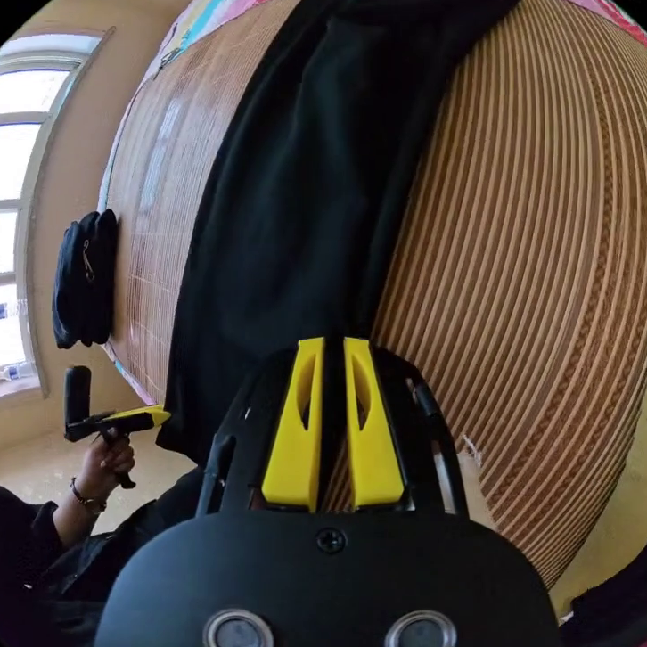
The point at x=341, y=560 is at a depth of 37 mm.
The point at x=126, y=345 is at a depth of 416 mm.
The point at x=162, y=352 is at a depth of 326 mm.
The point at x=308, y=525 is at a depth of 44 mm.
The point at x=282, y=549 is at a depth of 39 mm.
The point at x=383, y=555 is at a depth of 37 mm.
